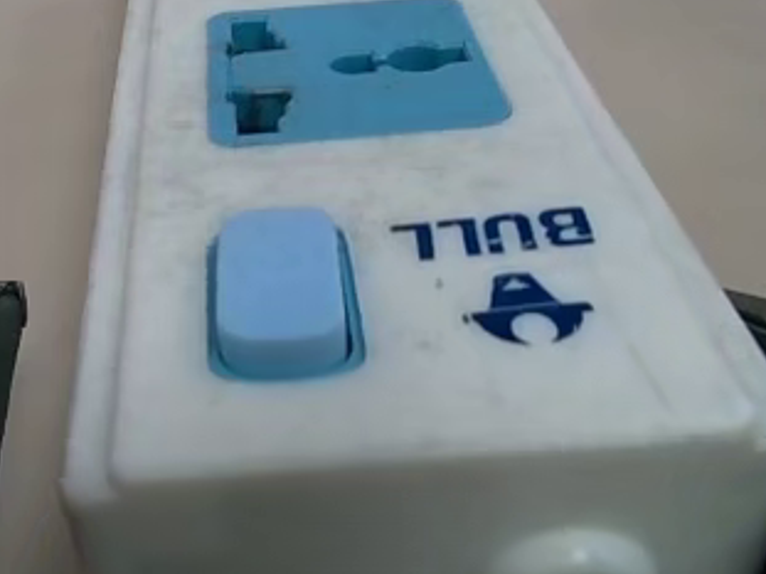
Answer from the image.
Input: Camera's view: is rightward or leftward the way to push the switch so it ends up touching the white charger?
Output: rightward
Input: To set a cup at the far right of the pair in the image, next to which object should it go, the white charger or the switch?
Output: the white charger
